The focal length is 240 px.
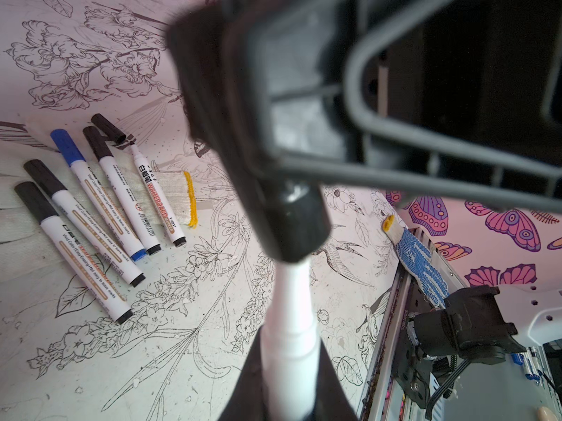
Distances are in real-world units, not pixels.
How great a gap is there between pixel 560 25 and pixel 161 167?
0.328m

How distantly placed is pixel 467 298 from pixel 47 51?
63.4cm

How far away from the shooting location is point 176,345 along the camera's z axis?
23.0 cm

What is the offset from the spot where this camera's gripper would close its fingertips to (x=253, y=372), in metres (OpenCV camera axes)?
(-0.010, -0.010, -0.034)

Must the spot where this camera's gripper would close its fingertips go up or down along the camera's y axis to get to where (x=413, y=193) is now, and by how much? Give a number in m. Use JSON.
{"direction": "up", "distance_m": 0.051}

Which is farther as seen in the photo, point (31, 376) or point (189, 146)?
point (189, 146)

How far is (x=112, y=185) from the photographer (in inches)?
9.53

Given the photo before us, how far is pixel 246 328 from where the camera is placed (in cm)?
27.1

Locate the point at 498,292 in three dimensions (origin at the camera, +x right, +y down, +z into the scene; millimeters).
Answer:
(306, 107, 324)

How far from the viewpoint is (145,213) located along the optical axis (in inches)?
10.17

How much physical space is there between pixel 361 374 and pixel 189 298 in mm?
255

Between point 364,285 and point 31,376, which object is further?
point 364,285

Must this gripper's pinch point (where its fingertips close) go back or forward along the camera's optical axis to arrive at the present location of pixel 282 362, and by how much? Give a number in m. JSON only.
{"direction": "back", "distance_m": 0.036}

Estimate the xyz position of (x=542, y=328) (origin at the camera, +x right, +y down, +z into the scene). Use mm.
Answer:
(319, 134, 279)

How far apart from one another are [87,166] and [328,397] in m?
0.278

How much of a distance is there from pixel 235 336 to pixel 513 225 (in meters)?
0.661

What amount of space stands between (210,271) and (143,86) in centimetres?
26.6

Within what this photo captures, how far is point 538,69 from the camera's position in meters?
0.044

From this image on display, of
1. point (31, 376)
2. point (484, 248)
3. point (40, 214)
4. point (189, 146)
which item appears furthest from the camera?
point (484, 248)

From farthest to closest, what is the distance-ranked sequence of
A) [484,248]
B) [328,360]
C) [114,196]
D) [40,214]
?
1. [484,248]
2. [114,196]
3. [40,214]
4. [328,360]

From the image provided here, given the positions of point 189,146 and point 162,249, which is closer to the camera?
point 162,249

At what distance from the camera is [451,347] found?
0.352 metres

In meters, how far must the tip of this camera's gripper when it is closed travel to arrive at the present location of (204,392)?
0.185

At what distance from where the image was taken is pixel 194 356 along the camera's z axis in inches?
9.18

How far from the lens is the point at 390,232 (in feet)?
1.749

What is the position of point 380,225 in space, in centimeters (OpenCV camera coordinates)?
(22.8, 3.0, 53.3)

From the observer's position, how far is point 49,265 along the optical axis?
20.5 cm
